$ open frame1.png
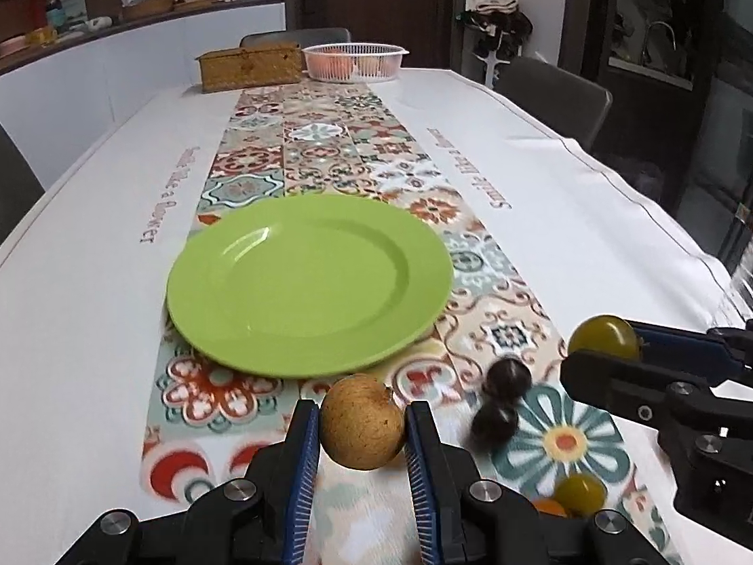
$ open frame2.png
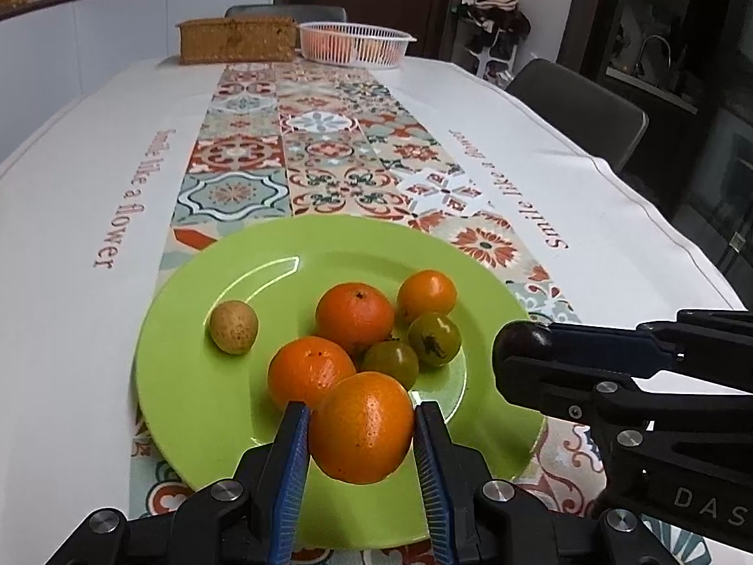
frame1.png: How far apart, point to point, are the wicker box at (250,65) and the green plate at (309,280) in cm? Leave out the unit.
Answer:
81.9
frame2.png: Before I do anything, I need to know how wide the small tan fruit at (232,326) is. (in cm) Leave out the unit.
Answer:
2.7
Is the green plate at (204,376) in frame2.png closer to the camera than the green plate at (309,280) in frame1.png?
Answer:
Yes.
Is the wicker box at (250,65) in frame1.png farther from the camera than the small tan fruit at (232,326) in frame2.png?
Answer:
Yes.
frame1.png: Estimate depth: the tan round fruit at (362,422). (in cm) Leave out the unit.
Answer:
10.9
